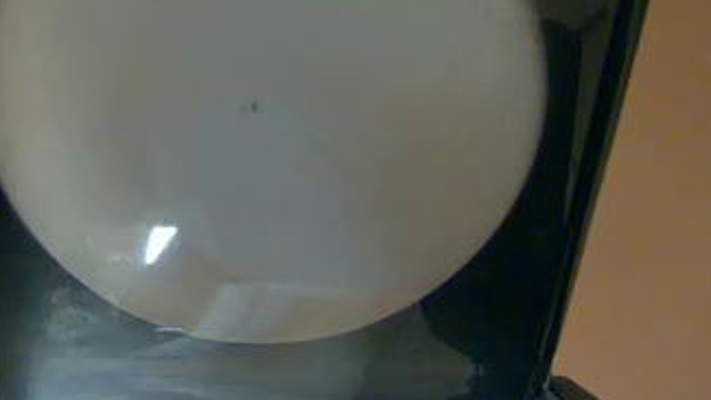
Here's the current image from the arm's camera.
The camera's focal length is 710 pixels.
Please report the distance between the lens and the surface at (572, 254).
About 8.3 cm.

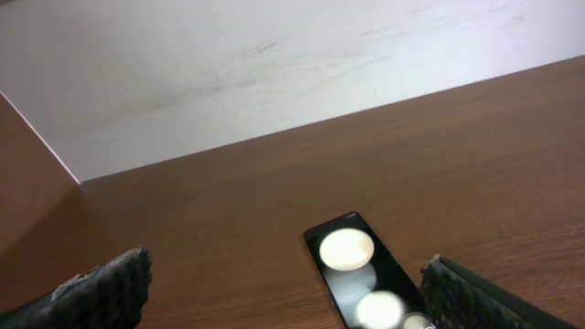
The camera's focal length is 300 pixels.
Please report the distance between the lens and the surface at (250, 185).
About 48.3 cm.

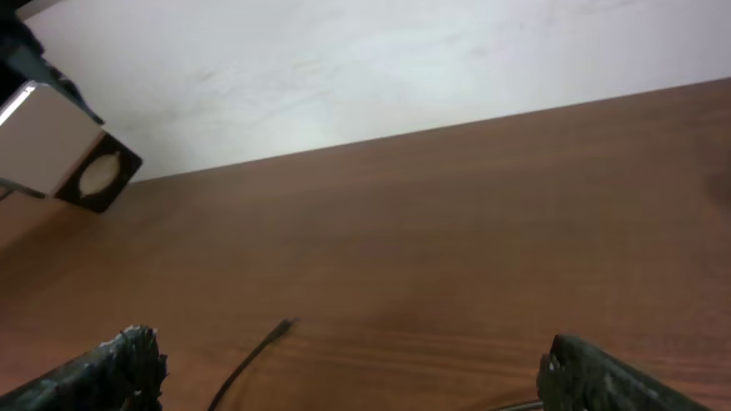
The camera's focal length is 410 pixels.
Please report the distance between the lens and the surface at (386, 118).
About 64.5 cm.

